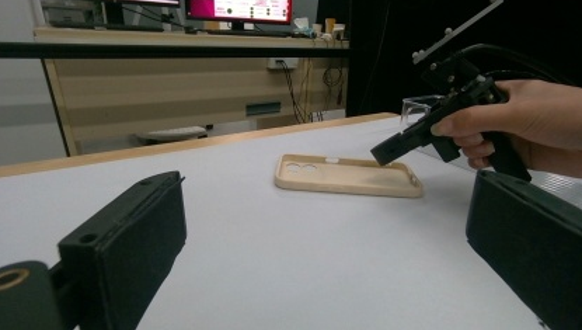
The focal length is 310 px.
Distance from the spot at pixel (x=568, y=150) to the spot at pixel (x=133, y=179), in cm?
roughly 43.4 cm
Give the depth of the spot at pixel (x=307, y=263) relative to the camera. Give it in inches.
The spot at pixel (x=307, y=263) sits about 9.2 in away.
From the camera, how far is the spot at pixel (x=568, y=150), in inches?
The spot at pixel (x=568, y=150) sits about 10.4 in away.
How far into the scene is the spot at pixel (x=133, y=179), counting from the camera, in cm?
The depth is 34.9 cm.
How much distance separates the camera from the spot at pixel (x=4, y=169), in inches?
15.4 in from the camera.
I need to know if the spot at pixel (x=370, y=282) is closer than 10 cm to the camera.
No
